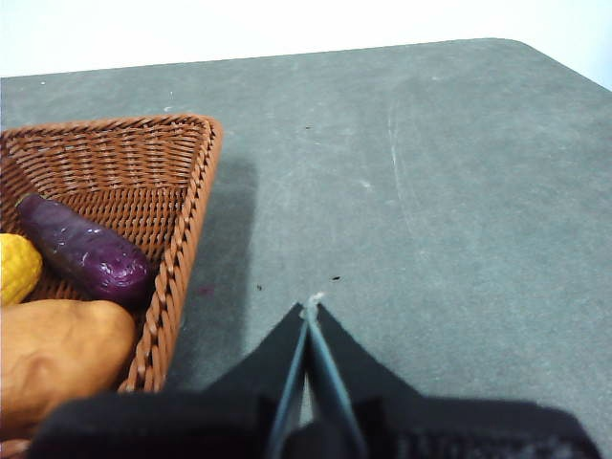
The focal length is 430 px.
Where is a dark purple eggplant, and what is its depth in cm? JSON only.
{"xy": [87, 252], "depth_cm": 24.4}
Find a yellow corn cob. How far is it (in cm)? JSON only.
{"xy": [14, 269], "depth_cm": 24.8}
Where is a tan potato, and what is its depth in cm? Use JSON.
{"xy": [53, 355], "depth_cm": 17.9}
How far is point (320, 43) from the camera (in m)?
0.697
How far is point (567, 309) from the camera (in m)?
0.264
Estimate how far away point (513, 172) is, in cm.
38.9
